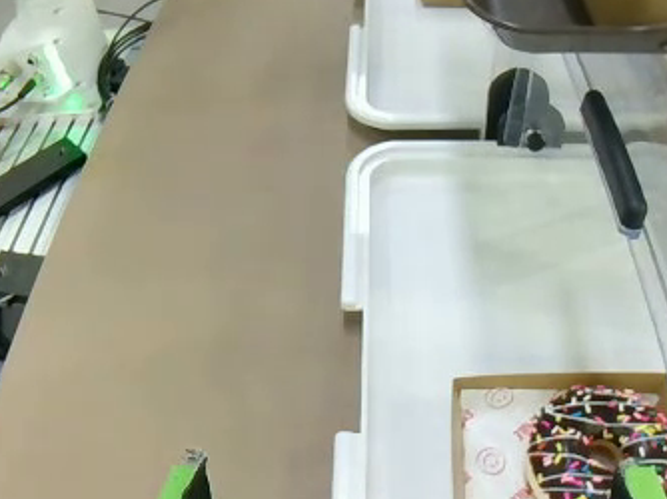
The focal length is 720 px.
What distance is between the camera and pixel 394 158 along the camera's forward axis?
596mm

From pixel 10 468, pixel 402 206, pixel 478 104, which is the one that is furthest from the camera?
pixel 478 104

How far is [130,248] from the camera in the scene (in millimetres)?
578

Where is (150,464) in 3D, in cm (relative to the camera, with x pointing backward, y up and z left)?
(-44.0, -13.7, 11.8)

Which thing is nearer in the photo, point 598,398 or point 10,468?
point 598,398

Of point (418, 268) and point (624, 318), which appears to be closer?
point (624, 318)

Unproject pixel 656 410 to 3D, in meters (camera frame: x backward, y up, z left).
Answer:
(-0.395, -0.096, -0.192)

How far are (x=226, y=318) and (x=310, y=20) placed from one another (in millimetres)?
445

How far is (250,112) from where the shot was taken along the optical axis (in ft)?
2.30

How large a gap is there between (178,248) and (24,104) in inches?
22.24

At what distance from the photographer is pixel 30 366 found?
500 mm

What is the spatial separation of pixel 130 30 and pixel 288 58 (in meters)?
0.41

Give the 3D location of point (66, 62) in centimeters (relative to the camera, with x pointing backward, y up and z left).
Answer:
(-96.4, 26.7, 38.2)

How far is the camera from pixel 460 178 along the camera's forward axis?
596 mm

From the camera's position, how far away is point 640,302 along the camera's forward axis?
0.50 metres

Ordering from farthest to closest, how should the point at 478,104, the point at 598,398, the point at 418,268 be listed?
the point at 478,104
the point at 418,268
the point at 598,398

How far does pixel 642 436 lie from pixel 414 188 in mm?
286

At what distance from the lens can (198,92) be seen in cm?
73.3

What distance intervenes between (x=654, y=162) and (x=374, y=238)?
0.827 ft

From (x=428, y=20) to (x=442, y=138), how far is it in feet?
0.71

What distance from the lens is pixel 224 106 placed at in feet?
2.33

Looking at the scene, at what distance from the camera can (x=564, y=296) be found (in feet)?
1.66

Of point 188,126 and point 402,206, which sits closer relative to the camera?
point 402,206
